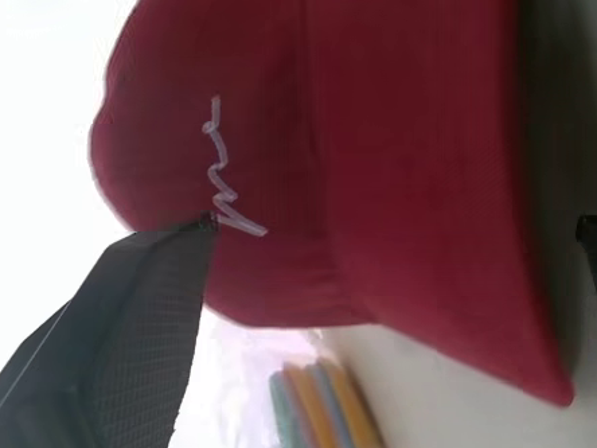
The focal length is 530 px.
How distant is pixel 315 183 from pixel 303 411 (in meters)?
0.311

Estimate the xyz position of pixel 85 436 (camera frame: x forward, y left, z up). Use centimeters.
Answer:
(6.1, 2.3, -2.3)

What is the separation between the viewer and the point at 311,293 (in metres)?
0.195

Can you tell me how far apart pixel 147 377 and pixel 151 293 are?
1.1 cm

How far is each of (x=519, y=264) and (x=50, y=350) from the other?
0.264ft

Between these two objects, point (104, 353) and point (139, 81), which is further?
point (139, 81)

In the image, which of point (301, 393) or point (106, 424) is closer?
point (106, 424)

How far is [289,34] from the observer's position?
163 millimetres

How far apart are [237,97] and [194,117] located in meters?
0.017

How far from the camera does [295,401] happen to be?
17.39 inches

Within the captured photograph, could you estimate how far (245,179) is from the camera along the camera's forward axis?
0.576ft

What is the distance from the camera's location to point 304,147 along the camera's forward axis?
0.167m

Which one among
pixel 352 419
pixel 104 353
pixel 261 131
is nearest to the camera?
pixel 104 353

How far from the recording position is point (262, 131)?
0.170m

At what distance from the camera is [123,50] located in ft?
0.616

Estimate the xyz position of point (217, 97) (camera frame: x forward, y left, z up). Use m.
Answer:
(0.171, 0.026, 0.041)

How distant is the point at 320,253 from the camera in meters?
0.181

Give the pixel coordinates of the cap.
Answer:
(365,135)
